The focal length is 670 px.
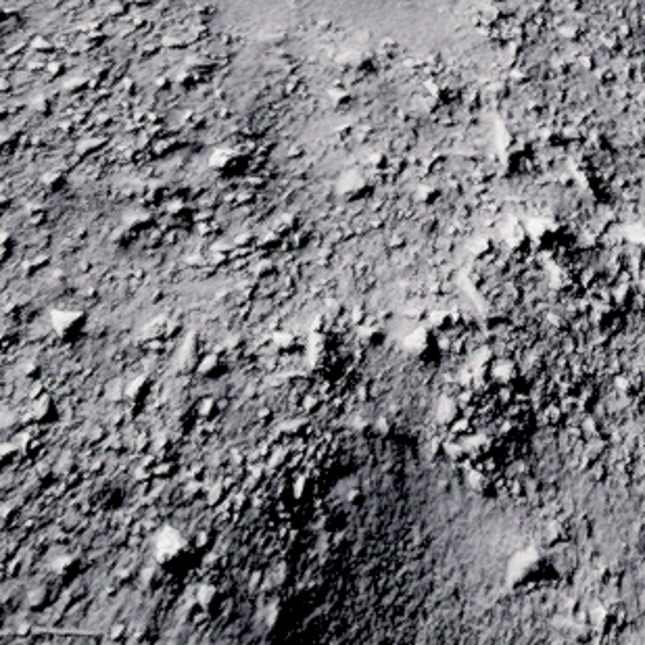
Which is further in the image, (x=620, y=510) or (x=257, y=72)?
(x=257, y=72)

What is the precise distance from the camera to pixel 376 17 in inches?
86.2

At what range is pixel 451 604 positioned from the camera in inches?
57.3

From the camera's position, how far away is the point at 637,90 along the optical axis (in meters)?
2.36

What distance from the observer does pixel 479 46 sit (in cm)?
226

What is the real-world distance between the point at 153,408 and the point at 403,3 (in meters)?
1.67

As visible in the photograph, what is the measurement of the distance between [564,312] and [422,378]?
459mm

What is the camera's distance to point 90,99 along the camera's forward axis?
5.61ft

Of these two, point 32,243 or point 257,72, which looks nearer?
point 32,243

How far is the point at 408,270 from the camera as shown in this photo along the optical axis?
5.81 ft

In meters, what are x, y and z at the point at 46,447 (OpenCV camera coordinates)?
(-0.56, 0.25, 1.33)

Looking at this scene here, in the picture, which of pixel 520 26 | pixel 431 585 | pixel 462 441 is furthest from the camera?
pixel 520 26

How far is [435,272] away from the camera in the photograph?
179 centimetres

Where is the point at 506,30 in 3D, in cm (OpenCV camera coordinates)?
(64, -103, 234)

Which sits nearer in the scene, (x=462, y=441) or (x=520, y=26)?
(x=462, y=441)

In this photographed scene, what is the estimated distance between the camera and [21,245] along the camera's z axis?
1.48m

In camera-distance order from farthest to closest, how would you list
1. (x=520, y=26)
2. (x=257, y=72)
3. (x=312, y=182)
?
(x=520, y=26), (x=257, y=72), (x=312, y=182)

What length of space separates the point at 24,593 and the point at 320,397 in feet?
2.28

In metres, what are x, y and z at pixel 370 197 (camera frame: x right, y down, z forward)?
(0.12, -0.35, 1.84)

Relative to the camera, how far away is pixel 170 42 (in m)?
1.88

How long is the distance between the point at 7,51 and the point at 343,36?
3.49ft

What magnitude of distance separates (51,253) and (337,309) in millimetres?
698

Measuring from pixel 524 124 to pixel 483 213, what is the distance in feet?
1.40
